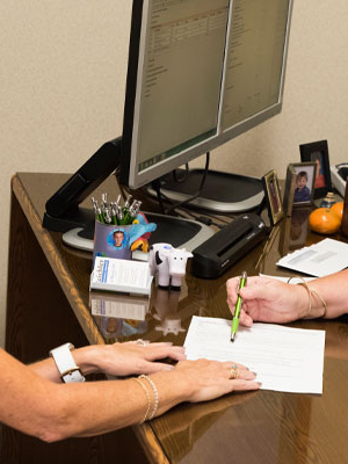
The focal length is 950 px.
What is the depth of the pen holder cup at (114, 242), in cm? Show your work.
Endpoints: (112, 224), (112, 258)
Real size ≈ 5.7 cm
Size in the image = 258 - 224 = 34 px
Depth = focal length · real size / size in the image = 950 · 5.7 / 34 = 159.3 cm
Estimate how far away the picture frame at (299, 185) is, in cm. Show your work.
Endpoints: (302, 162), (299, 206)
Real size ≈ 10.0 cm
Size in the image = √((302 - 299)² + (206 - 162)²) = 44 px
Depth = focal length · real size / size in the image = 950 · 10.0 / 44 = 215.9 cm
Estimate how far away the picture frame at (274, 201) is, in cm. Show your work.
Endpoints: (270, 170), (277, 224)
Real size ≈ 11.6 cm
Size in the image = √((277 - 270)² + (224 - 170)²) = 54 px
Depth = focal length · real size / size in the image = 950 · 11.6 / 54 = 204.1 cm
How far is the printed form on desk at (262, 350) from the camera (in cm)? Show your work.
Endpoints: (183, 347), (323, 364)
Real size ≈ 20.2 cm
Size in the image = √((323 - 183)² + (364 - 347)²) = 141 px
Depth = focal length · real size / size in the image = 950 · 20.2 / 141 = 136.1 cm
